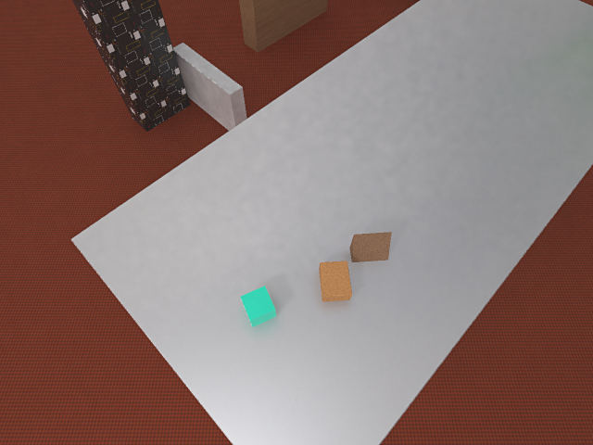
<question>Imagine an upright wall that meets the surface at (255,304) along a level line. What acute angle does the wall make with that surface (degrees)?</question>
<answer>90</answer>
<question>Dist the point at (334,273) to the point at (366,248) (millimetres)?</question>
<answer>92</answer>
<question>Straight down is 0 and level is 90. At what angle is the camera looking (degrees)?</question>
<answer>29</answer>
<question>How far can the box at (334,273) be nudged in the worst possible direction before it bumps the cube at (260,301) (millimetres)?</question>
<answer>96</answer>
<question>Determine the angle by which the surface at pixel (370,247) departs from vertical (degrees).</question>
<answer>29</answer>
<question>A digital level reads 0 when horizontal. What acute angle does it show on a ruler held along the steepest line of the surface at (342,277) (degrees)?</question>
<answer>0</answer>
